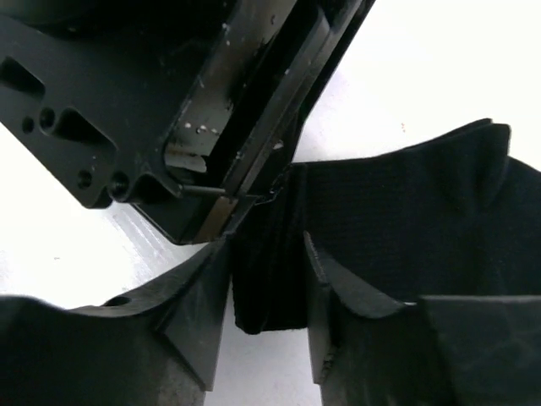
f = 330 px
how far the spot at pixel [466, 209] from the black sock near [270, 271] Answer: Around 107 millimeters
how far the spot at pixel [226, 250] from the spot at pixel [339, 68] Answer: Around 115 millimeters
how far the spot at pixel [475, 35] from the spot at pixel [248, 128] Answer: Around 215 millimeters
